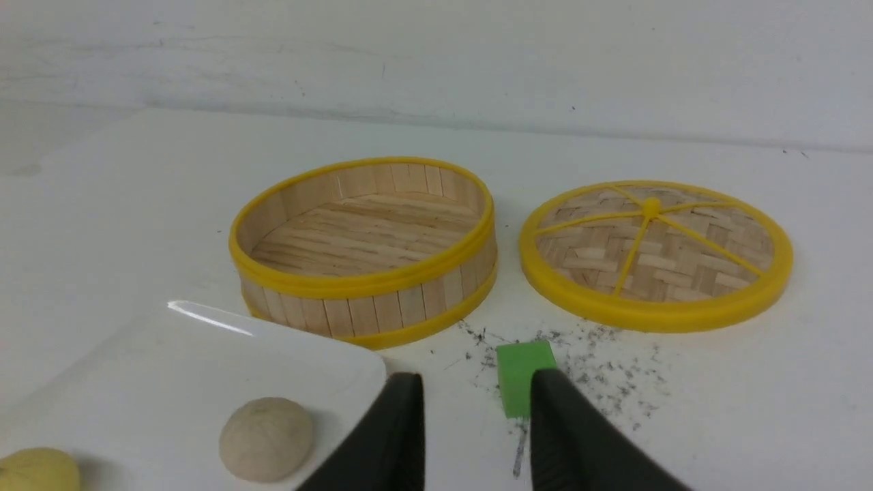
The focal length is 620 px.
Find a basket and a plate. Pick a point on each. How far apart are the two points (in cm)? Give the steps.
Basket: pixel (365, 246), depth: about 54.3 cm
Plate: pixel (134, 410), depth: about 42.4 cm
Difference in the image plane: about 18.1 cm
Depth difference = 54.3 - 42.4 = 11.9 cm
Straight-line distance = sqrt(difference in the image plane^2 + depth difference^2) = sqrt(18.1^2 + 11.9^2) = 21.7 cm
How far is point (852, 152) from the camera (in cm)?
66.9
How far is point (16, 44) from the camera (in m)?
1.125
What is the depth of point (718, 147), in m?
0.712
